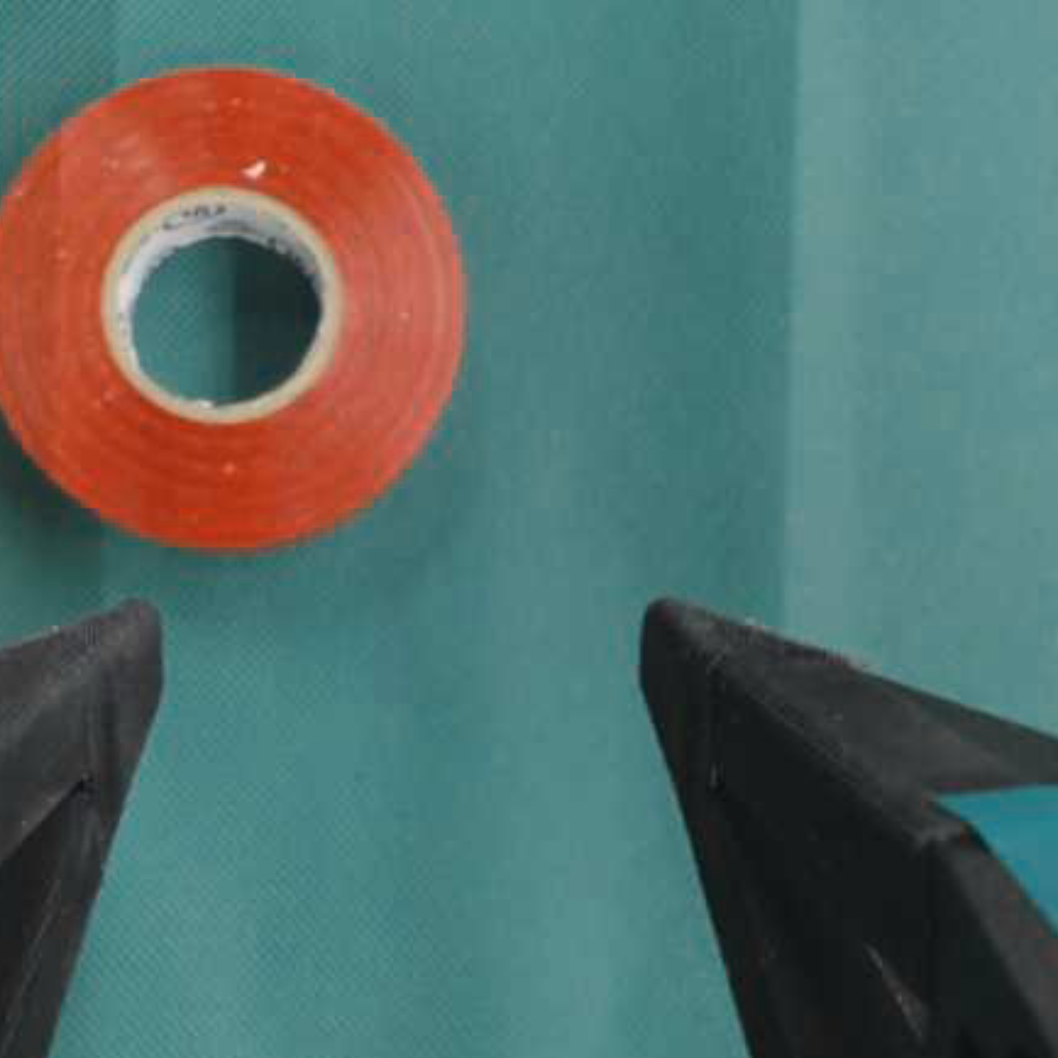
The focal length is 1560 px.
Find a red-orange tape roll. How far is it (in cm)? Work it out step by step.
Location: (191, 157)
Edges: (223, 69), (223, 548)
Span in the image = 548 - 69 = 479 px
True span ≈ 7.4 cm
Distance from the camera = focal length × true span / span in the image = 1560 × 7.4 / 479 = 24.1 cm
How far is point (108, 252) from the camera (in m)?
0.238
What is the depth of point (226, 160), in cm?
23.9
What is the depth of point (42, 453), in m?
0.235
